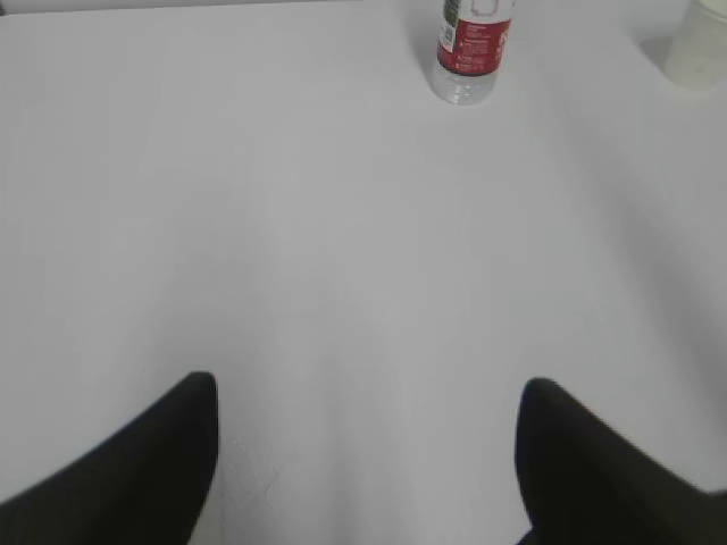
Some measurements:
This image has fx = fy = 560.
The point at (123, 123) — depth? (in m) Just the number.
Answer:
0.517
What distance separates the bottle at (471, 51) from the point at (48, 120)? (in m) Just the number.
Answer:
0.390
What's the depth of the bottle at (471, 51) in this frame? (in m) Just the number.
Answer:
0.505
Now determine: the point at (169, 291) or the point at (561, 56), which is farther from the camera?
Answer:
point at (561, 56)
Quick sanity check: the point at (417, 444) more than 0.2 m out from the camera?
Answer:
Yes
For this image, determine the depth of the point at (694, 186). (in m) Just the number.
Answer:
0.489
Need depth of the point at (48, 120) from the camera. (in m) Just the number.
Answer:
0.514
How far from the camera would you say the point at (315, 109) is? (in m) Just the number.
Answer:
0.539
